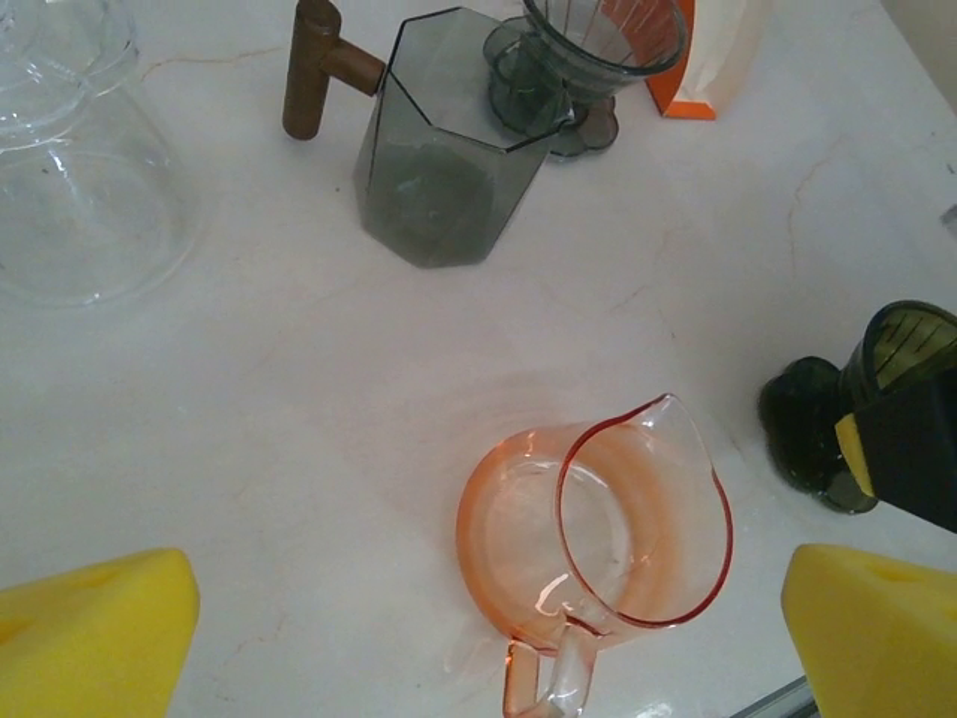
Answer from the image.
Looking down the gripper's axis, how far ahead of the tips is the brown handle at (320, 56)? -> 22.6 centimeters.
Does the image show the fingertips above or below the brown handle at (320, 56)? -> Below.
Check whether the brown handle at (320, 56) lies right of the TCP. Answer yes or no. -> No
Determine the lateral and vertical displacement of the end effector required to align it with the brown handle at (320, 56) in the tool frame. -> Left by 7.5 centimeters and up by 8.1 centimeters.
